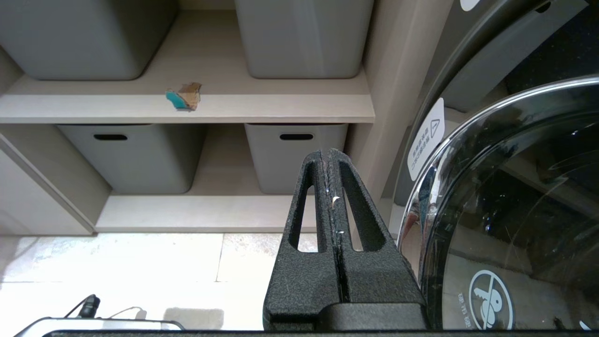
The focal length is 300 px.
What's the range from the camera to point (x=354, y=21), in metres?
0.522 m

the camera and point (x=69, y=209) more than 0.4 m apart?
yes

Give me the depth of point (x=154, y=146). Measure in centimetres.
74.8 cm

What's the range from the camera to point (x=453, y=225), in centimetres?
27.5 cm

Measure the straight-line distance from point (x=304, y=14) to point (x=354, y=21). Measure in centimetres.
8.8 cm

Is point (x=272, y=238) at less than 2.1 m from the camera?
yes

